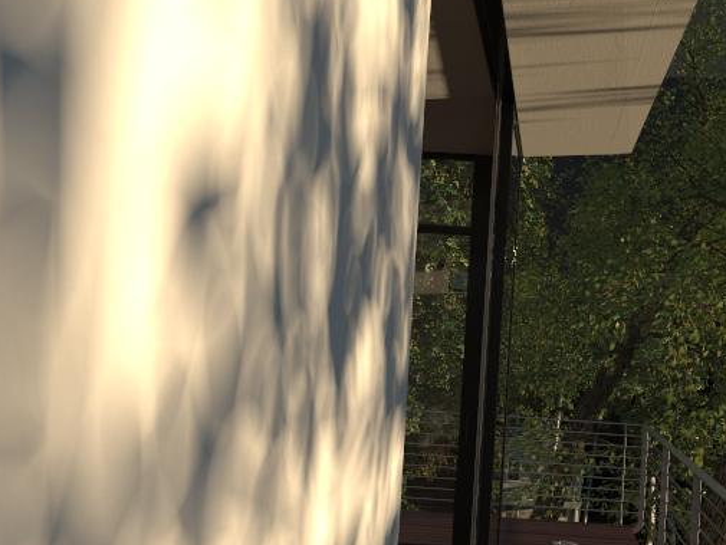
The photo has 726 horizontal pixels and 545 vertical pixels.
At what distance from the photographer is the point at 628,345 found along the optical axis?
58.1 feet

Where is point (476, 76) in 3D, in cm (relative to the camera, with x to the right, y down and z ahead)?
(49, -85, 552)

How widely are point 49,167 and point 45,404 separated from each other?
0.14ft

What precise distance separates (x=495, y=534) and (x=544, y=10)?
11.3 feet

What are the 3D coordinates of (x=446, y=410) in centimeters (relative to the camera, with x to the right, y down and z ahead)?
(51, 85, 781)

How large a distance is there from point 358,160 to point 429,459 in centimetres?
734

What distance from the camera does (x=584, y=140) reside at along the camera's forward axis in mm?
7615

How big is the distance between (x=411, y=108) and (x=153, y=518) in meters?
0.50

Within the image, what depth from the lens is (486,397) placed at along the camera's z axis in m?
5.97

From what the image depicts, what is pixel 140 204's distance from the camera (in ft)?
0.92

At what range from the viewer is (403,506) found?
25.6 ft

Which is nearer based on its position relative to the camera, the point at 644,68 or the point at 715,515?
the point at 644,68

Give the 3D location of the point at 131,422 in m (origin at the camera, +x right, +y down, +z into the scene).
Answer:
(-0.05, 0.03, 0.28)

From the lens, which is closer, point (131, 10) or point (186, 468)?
point (131, 10)

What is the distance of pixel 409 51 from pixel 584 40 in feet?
14.6

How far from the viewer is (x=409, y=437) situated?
7835mm

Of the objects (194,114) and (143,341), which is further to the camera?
(194,114)

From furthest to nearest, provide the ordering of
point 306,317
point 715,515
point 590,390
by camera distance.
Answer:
point 590,390 → point 715,515 → point 306,317

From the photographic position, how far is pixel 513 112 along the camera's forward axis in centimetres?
603

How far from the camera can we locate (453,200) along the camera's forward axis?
7.87 metres

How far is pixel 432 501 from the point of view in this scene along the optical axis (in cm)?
779

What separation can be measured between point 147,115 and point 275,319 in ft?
0.49

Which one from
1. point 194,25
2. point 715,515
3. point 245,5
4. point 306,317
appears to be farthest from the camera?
point 715,515
